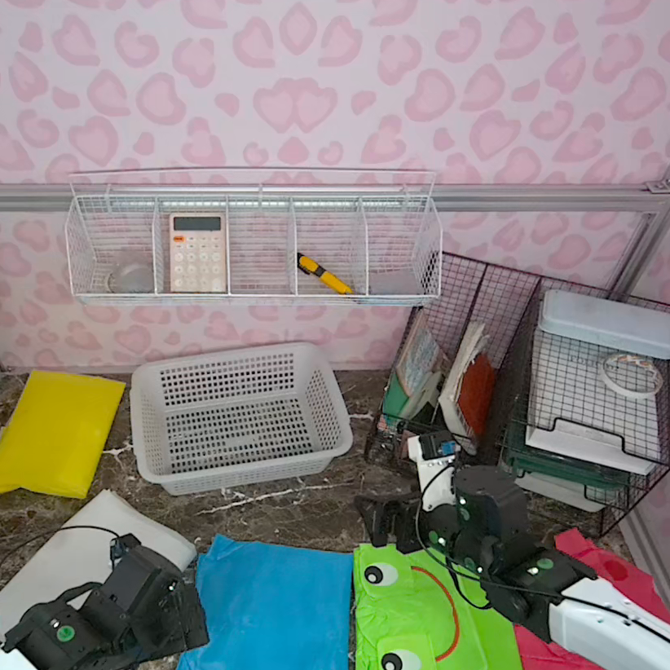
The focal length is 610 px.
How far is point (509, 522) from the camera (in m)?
0.618
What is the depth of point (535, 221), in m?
1.030
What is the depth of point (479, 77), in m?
0.862
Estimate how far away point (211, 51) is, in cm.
84.1
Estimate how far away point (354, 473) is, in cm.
106.7
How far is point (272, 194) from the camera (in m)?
0.948
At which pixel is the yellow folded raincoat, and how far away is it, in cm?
(55, 441), 111.8 cm
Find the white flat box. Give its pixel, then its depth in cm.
(596, 409), 89.0 cm
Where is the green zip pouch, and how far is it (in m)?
(515, 460), 0.959 m
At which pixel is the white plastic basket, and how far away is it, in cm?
(216, 419), 114.7 cm
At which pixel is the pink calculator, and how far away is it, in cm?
(197, 242), 95.3 cm
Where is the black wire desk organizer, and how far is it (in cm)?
(571, 402), 89.8 cm
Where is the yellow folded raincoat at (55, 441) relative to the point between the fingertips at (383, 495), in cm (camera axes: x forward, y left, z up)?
28.2, 54.3, 6.3
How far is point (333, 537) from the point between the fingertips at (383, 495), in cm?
18.7
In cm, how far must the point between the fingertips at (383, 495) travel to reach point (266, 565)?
21.6
